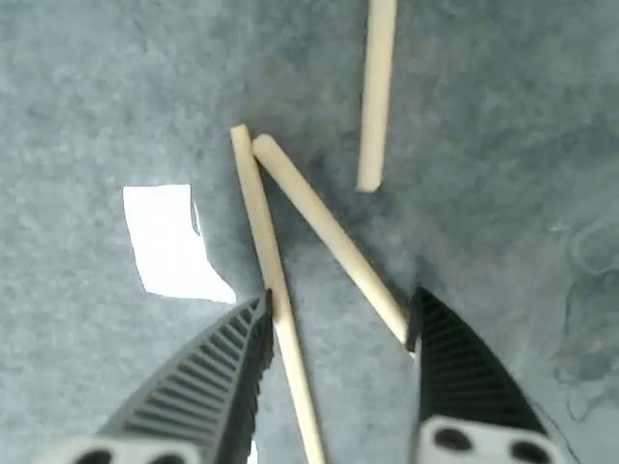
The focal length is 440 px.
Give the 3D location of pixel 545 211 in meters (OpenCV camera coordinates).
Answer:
(0.063, -0.006, 0.116)

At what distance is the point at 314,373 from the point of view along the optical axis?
0.447 feet

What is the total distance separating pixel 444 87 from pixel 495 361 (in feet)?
0.20

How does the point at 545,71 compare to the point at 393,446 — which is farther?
the point at 393,446

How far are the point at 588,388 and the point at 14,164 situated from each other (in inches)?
7.08

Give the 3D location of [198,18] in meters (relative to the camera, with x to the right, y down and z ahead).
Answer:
(-0.024, -0.046, 0.095)

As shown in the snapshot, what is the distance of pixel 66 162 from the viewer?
10.7 cm

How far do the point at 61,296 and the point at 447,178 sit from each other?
0.358 feet

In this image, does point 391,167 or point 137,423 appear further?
point 391,167

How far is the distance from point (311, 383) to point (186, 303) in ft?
0.15

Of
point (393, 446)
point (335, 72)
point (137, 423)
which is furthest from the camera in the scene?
point (393, 446)

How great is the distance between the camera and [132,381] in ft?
0.44

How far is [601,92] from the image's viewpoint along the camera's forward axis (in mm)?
104

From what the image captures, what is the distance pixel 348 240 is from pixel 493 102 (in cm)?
4.8

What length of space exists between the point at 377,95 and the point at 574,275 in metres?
0.08

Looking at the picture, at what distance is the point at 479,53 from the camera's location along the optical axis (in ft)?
0.33

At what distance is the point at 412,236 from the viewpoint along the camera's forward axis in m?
0.12

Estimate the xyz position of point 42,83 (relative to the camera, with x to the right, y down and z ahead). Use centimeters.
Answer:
(-6.0, -3.4, 9.9)

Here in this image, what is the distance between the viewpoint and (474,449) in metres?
0.07

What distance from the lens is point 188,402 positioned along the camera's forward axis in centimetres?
8.6

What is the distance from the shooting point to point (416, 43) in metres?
0.10

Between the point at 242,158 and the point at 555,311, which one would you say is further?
the point at 555,311

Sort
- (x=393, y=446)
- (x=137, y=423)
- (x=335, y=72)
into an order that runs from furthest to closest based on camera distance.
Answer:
(x=393, y=446) > (x=335, y=72) > (x=137, y=423)
